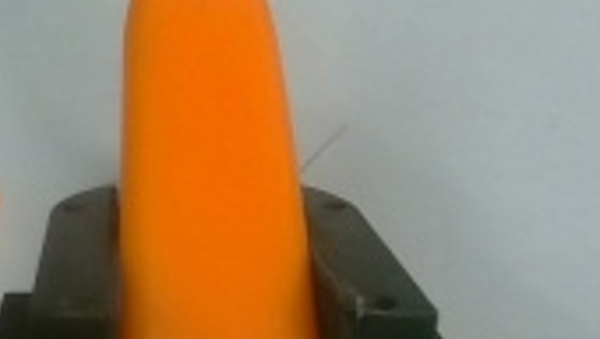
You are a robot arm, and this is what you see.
From this vantage point, how far off is the brush at pixel (213, 316) in millimetres? Leave out the unit. -> 84
Tell me the distance between the brush at pixel (213, 316) and the surface at (1, 185). Use millimetres. Leave out the unit. -> 98
Depth estimate for the surface at (552, 284), please. Use millimetres. Leave out the unit. -> 168
what is distance of the surface at (1, 185) to the camera
Use millimetres. Leave out the unit. -> 163
which one closer to camera, the surface at (291, 54) or the surface at (61, 326)? -> surface at (61, 326)
Please tell me the depth of the surface at (195, 210) as seen from the camera. Use millimetres. Leave out the unit. -> 92
